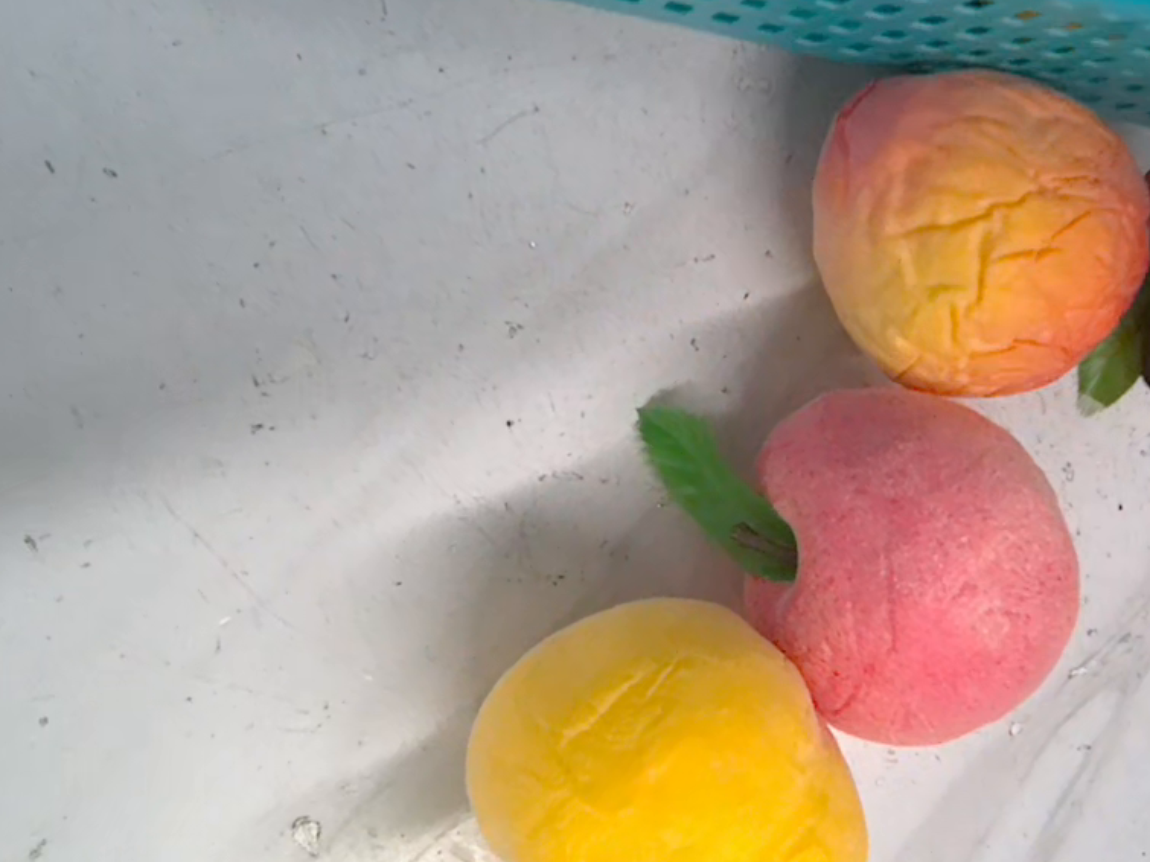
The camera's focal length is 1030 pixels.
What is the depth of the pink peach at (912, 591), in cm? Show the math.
Real span: about 6.6 cm
Endpoints: (898, 745), (930, 398)
Span in the image = sqrt((930 - 898)^2 + (745 - 398)^2) = 348 px
Distance from the camera = focal length * real span / span in the image = 1030 * 6.6 / 348 = 19.5 cm
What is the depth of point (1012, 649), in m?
0.204
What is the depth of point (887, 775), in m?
0.273
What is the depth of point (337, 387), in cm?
21.7
